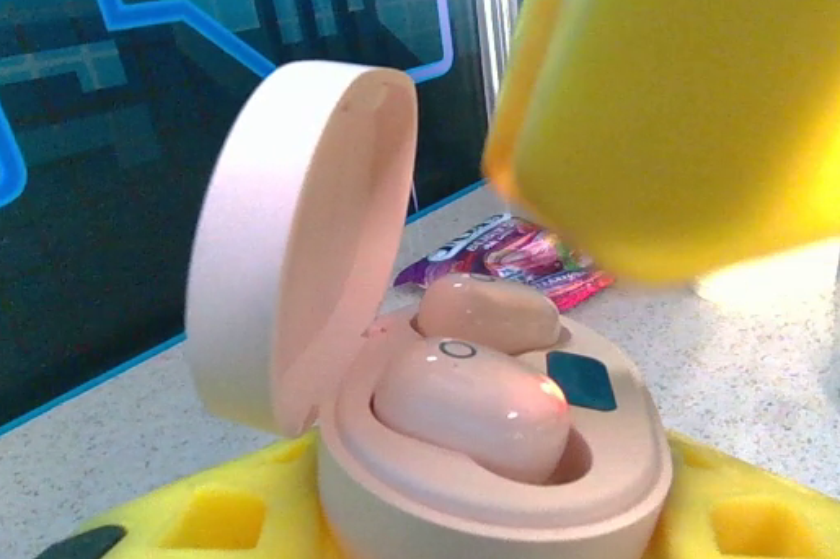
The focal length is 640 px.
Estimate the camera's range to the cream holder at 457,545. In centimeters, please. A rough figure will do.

5 centimeters

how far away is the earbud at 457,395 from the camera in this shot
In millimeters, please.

63 millimeters

